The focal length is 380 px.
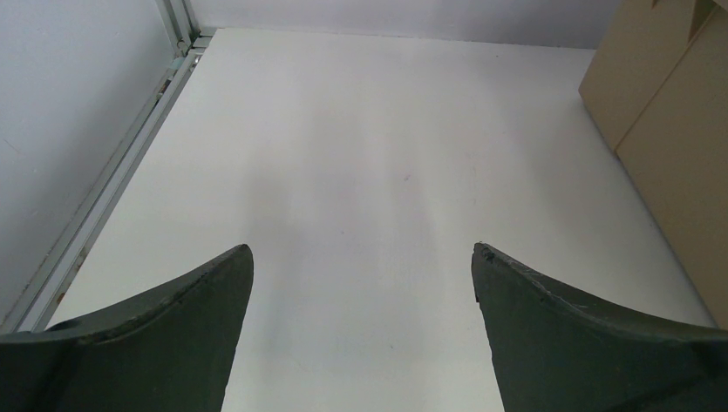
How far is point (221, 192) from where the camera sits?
1.038ft

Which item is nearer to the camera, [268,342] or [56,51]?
[268,342]

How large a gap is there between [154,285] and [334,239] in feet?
0.429

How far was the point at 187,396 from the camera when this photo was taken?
9.2cm

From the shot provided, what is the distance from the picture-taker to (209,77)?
41.8 centimetres

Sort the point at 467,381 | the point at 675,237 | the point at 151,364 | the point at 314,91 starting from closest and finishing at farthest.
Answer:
1. the point at 151,364
2. the point at 467,381
3. the point at 675,237
4. the point at 314,91

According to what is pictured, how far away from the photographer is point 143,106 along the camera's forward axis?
0.426 m

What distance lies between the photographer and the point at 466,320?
0.254 metres

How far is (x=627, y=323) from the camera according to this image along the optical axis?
7.1 centimetres

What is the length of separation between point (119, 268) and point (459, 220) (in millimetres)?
260

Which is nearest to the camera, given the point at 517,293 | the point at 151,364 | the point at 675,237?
the point at 151,364

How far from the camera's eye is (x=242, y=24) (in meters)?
0.495

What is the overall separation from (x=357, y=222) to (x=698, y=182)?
0.821 feet

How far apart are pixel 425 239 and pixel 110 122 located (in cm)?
33.6

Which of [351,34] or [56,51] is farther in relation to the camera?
[351,34]

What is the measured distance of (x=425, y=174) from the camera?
338 mm

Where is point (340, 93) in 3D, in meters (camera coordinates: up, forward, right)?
(0.122, 0.408, -0.025)

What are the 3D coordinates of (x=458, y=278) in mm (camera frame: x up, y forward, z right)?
(-53, 274, 69)

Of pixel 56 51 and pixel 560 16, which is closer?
pixel 56 51

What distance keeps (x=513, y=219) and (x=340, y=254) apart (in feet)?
0.484

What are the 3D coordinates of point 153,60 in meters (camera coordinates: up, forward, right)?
(0.174, 0.446, -0.252)

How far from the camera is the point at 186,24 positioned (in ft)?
1.592

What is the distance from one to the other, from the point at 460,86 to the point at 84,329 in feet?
1.392
